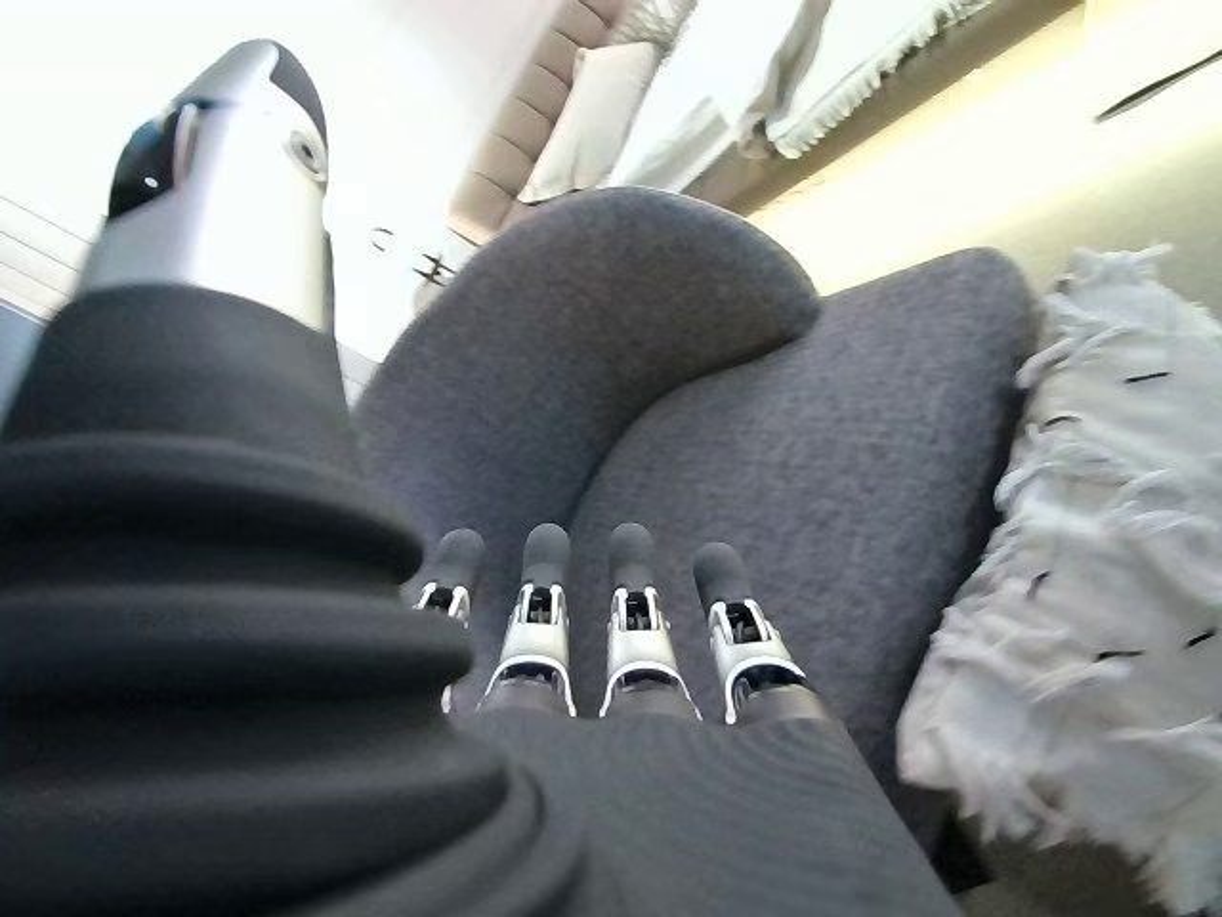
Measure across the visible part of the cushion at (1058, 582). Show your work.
True size ≈ 40.3 cm
Endpoints: (1058, 279), (1058, 843)
Apparent size = 843 − 279 = 564 px
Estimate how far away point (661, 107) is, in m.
1.896
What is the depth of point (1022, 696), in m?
0.370
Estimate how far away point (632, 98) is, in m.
2.184
